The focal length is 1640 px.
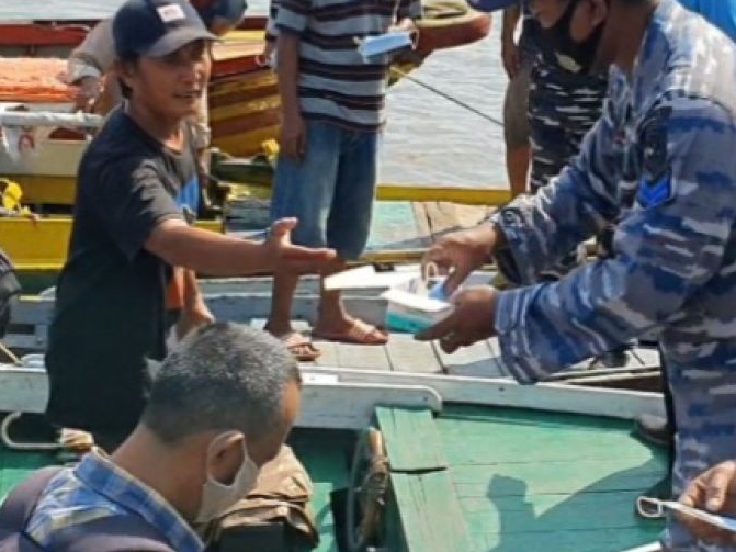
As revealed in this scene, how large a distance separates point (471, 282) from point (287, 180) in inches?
36.1

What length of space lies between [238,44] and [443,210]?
184cm

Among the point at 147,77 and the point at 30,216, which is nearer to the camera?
the point at 147,77

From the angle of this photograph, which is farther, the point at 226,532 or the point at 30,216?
the point at 30,216

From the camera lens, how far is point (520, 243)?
3780 mm

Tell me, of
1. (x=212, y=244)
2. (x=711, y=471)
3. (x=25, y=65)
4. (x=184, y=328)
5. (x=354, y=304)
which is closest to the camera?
(x=711, y=471)

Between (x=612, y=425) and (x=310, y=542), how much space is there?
1.19 meters

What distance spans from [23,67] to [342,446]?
13.5 feet

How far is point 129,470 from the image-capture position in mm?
2560

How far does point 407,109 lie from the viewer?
1632 cm

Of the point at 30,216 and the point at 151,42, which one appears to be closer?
the point at 151,42

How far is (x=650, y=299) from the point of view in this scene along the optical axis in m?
3.17

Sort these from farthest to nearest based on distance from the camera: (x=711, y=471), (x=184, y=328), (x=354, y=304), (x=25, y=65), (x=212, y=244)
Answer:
(x=25, y=65), (x=354, y=304), (x=184, y=328), (x=212, y=244), (x=711, y=471)

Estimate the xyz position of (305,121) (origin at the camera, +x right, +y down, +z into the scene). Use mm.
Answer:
(-245, -607, 6469)

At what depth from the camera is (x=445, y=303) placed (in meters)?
3.44

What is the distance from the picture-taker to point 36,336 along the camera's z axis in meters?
6.78

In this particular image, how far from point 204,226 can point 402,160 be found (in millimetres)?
6675

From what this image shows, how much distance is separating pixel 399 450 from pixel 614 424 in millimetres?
841

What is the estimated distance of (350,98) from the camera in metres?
6.45

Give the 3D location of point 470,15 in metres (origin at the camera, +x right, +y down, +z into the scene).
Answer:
(0.59, -1.50, 9.46)

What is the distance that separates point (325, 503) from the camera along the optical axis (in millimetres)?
5197

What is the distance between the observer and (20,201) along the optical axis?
8.25 meters

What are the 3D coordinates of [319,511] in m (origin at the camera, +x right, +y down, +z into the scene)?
(-0.15, 0.73, 5.14)
